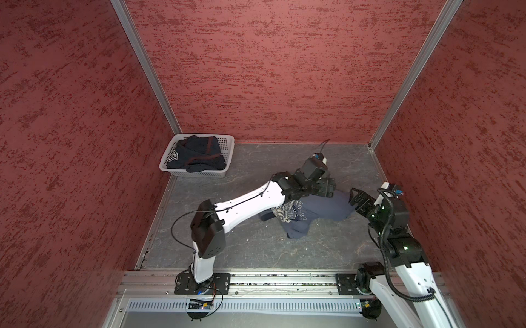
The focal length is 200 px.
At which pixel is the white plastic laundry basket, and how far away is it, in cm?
(194, 155), 107.0 cm
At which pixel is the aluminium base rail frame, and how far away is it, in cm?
(312, 285), 76.8 cm
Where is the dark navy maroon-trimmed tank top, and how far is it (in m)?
(194, 154), 1.075 m
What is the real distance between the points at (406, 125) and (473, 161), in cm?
37.7
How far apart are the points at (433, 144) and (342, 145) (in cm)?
47.7
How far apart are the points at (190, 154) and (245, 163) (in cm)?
29.7
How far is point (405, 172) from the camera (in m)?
0.987
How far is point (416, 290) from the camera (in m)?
0.460
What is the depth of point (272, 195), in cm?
52.3
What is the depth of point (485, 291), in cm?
62.3
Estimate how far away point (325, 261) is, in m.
0.814
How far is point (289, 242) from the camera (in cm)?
85.9
